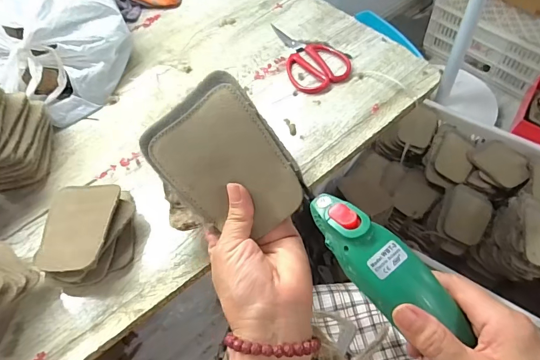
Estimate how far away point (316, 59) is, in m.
0.627
